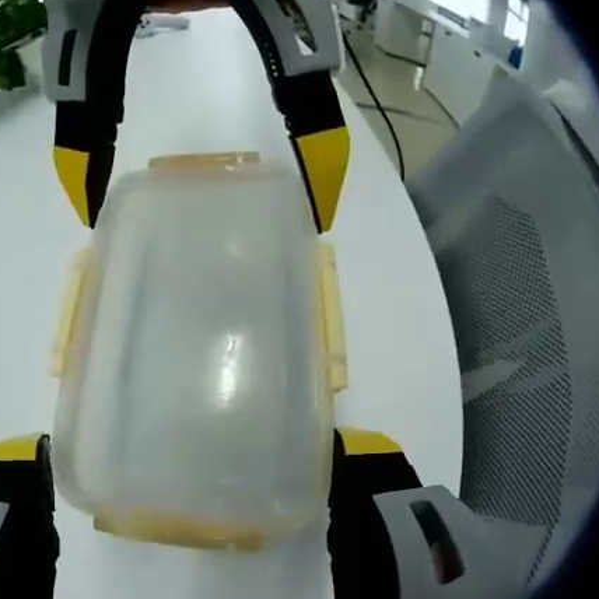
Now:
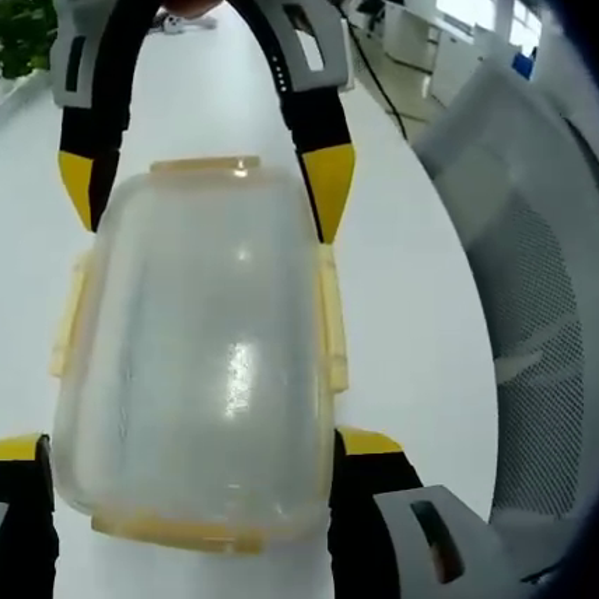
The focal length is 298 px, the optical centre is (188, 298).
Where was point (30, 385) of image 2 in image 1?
out of view
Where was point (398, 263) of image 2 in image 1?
[364, 363]
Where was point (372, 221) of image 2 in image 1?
[340, 305]
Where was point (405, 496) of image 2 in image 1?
on the gripper
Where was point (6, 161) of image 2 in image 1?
out of view
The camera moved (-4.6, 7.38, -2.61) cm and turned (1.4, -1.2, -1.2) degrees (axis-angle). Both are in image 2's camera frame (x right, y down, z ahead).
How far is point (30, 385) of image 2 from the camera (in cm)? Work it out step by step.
Same point in image 1: out of view, so can't triangulate
Depth ~ 19.1 cm
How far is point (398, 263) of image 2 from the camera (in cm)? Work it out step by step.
Same point in image 1: (364, 363)
Lens distortion: too large to triangulate
Depth ~ 18.4 cm
